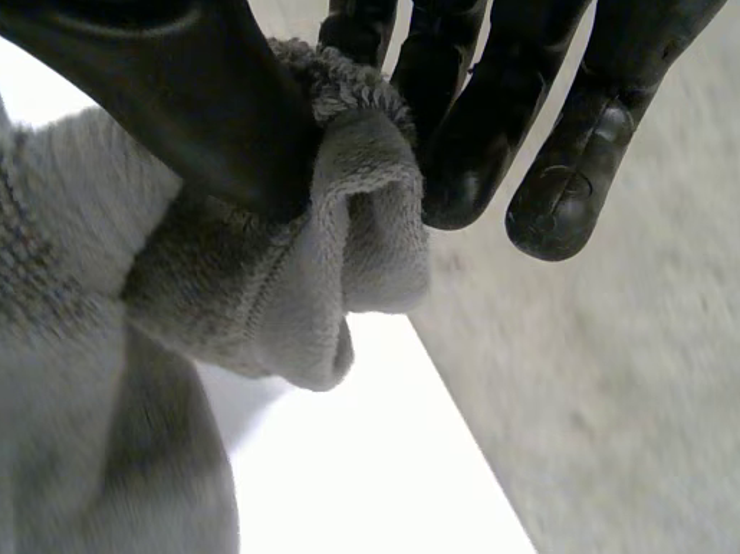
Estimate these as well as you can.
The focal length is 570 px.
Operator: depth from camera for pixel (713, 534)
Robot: approximately 0.530 m
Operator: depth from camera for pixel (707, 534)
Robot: approximately 0.531 m
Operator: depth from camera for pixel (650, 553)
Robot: approximately 0.554 m
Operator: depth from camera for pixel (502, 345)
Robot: approximately 0.592 m
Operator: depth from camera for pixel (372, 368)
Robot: approximately 0.529 m
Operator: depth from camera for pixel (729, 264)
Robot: approximately 0.501 m
